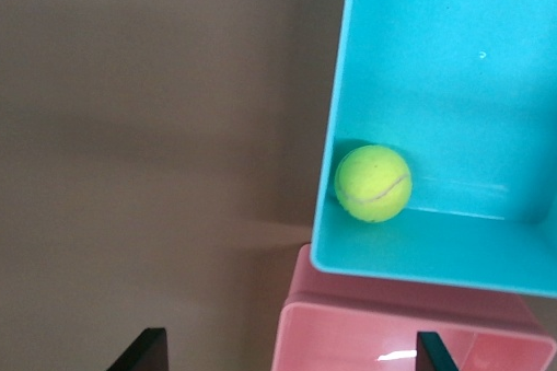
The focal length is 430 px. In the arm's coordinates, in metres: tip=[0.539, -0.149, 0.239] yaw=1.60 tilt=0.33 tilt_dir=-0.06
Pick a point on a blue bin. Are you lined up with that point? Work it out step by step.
Blue bin: pixel (485, 240)
Where the gripper would land: (315, 137)
Error right in the picture ~ 0.155 m
Error up in the picture ~ -0.088 m
Picture right, in the arm's axes = (cos(yaw), sin(yaw)) = (cos(1.60), sin(1.60)) = (-0.029, 1.000)
Picture up, in the arm's axes = (-sin(yaw), cos(yaw)) = (-1.000, -0.029)
Move = error right * picture right + error up * picture up = 0.155 * (-0.029, 1.000) + (-0.088) * (-1.000, -0.029) = (0.084, 0.158) m
Goal = tip + move = (0.539, -0.149) + (0.084, 0.158) = (0.623, 0.009) m
Length of the move = sqrt(0.084**2 + 0.158**2) = 0.179 m
Lined up (within 0.02 m)? 0.179 >= 0.02, so no
